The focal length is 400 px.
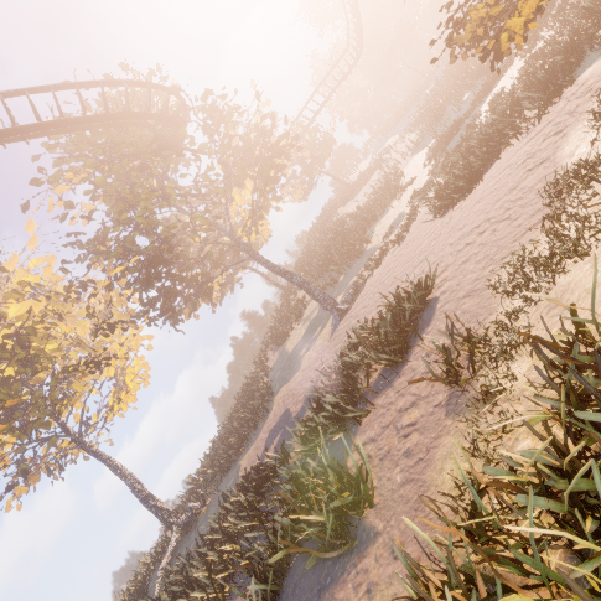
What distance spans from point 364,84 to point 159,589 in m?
72.5

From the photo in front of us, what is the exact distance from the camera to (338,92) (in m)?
70.0

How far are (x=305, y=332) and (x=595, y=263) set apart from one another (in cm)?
2448

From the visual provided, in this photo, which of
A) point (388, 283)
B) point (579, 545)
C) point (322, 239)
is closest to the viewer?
point (579, 545)

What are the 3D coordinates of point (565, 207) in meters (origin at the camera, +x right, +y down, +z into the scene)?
(5.95, -2.11, 8.84)

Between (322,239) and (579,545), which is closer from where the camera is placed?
(579,545)

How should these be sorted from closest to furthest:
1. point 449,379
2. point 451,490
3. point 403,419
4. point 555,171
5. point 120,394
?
1. point 451,490
2. point 449,379
3. point 403,419
4. point 555,171
5. point 120,394

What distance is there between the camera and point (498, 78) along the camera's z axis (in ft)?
76.6

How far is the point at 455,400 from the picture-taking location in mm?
7310

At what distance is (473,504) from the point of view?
5170 millimetres

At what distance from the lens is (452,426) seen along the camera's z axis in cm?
720

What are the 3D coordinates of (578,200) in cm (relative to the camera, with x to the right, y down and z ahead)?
(603, -220, 856)

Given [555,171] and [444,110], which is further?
[444,110]

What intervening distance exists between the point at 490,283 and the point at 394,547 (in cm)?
616

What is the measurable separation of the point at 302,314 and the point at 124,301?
1483cm

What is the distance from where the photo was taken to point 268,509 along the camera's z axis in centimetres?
1276

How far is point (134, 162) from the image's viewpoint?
24.0 metres

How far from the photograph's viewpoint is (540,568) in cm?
352

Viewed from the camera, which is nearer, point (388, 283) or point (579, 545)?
point (579, 545)

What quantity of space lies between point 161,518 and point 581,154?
25605 mm

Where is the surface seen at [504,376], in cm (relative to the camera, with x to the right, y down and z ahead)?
(340, 124, 668)

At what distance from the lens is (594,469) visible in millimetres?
3437

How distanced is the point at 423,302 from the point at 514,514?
24.7ft
